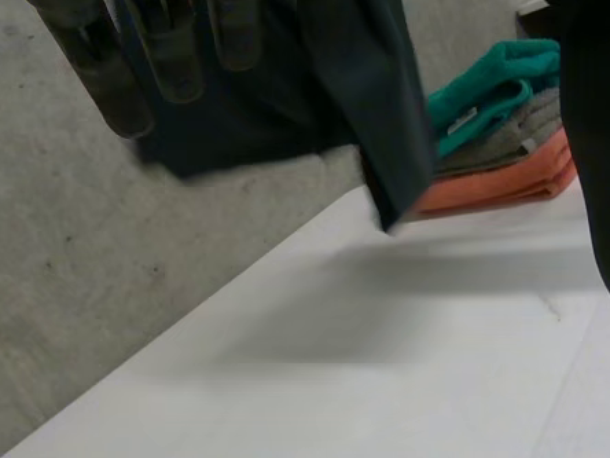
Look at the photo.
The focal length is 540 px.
Question: Pixel 544,373: more than 20 centimetres from the lens or not?
Answer: yes

Question: depth from camera for pixel 24,421
(Unit: centimetres)
Answer: 61.2 centimetres

Question: From the camera, how far is pixel 210,406? (Unit: centimetres)
Answer: 48.6 centimetres

Question: Report the point-to-point distance between pixel 577,370 and pixel 28,63. (Unit: centimetres)
Answer: 65.8 centimetres

Question: Which of pixel 28,63 or pixel 388,417 is the shorter distance from the camera?
Answer: pixel 388,417

